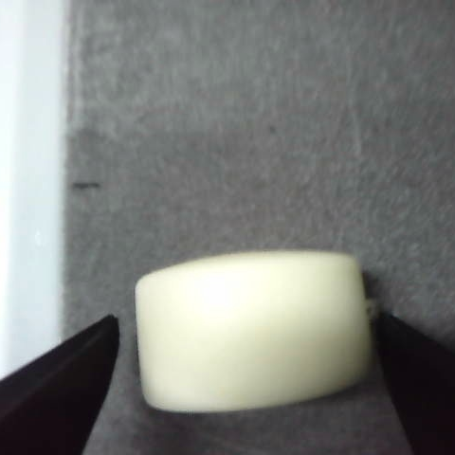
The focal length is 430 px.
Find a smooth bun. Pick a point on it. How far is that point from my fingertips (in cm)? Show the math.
Where the fingertips would meet: at (250, 328), depth ≈ 12.3 cm
Smooth bun: at (254, 328), depth ≈ 9.4 cm
Forward = object depth − fingertip depth = 9.4 − 12.3 = -2.9 cm
Right of the fingertips ≈ 0.1 cm
Down from the fingertips ≈ -0.7 cm
Distance = √(forward² + right² + down²) = √((-2.9)² + 0.1² + (-0.7)²) = 3.0 cm
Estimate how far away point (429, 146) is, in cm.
14.0
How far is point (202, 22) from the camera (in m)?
0.152
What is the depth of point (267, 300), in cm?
9.6
